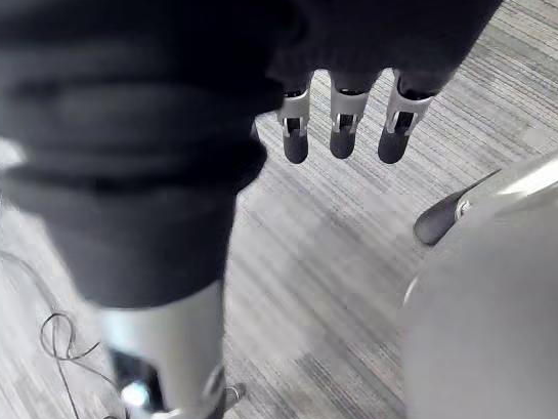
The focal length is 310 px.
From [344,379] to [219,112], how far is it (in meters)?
0.622

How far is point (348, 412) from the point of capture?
55.0 centimetres

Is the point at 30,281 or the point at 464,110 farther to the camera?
the point at 30,281

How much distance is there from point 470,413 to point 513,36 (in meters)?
0.623

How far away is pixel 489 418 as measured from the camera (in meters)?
0.143

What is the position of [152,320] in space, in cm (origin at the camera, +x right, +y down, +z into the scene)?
(-3.4, 3.0, 8.4)

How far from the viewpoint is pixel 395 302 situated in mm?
554

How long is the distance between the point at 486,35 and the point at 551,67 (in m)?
0.117

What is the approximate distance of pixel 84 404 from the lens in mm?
753

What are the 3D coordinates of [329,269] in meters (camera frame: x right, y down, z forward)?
(0.101, 0.121, 0.613)

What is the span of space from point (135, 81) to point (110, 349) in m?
0.078

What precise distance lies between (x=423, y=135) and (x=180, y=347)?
588 mm

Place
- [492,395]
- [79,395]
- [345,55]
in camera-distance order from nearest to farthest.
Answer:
[345,55] < [492,395] < [79,395]

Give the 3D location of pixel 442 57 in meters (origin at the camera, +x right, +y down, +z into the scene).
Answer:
(0.043, -0.040, 0.082)

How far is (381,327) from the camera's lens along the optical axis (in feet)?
1.832

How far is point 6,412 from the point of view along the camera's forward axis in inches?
32.66

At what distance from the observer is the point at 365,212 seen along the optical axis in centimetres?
59.9

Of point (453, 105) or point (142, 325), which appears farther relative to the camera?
point (453, 105)

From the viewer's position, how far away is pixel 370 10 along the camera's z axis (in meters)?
0.064

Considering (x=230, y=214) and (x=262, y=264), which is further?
(x=262, y=264)

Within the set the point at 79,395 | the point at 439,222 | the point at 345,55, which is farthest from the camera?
the point at 79,395

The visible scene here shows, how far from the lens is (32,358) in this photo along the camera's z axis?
2.692ft
